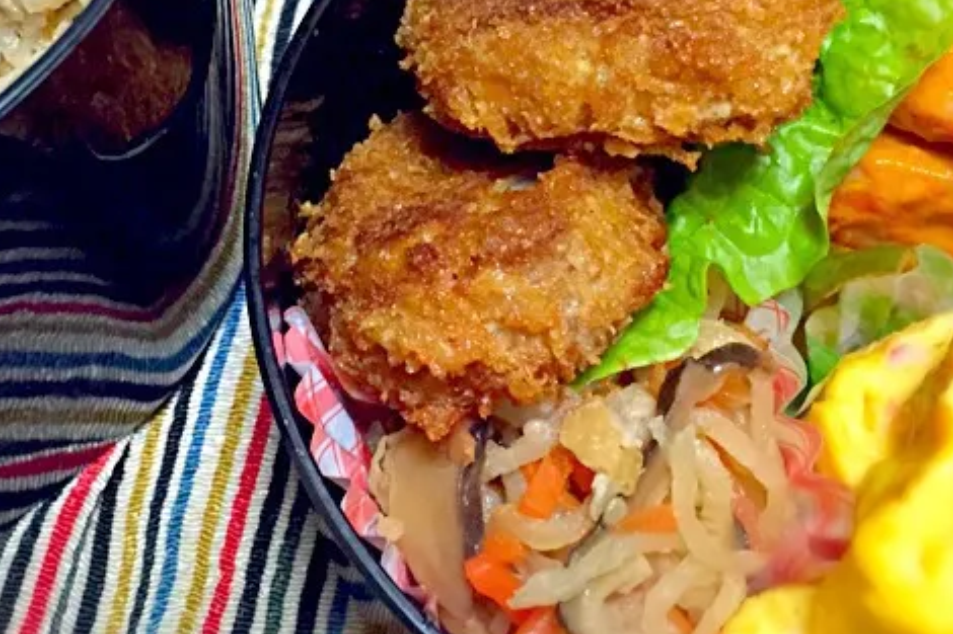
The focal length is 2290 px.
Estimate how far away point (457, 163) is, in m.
0.286
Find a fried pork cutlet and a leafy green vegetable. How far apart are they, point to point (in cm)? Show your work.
Fried pork cutlet: at (627, 35), depth ~ 26.8 cm
Leafy green vegetable: at (854, 61), depth ~ 28.1 cm
Gap across the image ~ 3.0 cm
Depth gap = 28.1 - 26.8 = 1.3 cm
Total distance = sqrt(gap across the image**2 + depth gap**2) = sqrt(3.0**2 + 1.3**2) = 3.3 cm
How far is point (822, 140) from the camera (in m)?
0.282
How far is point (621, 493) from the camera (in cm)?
26.7
